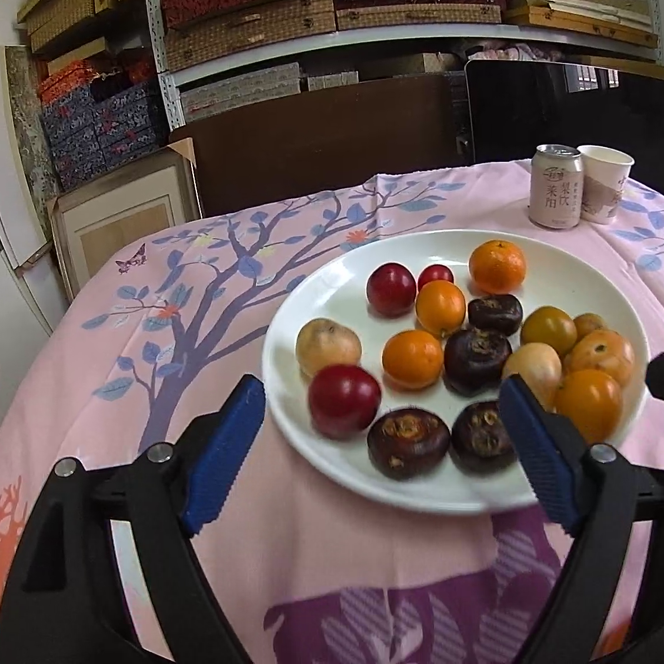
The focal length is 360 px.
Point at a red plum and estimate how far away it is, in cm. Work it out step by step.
Position in the image: (344, 401)
Endpoints: (307, 402), (380, 402)
Apparent size = 380 - 307 = 73 px
Physical size ~ 3.9 cm
Depth = focal length * physical size / apparent size = 360 * 3.9 / 73 = 19.2 cm
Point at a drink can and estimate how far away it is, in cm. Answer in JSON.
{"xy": [556, 186], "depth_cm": 35.6}
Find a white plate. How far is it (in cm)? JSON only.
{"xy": [581, 264], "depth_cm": 26.5}
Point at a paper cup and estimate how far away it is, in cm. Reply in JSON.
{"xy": [606, 183], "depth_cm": 34.9}
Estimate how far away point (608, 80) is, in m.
0.914
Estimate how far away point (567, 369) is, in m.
0.194
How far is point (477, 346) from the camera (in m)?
0.214
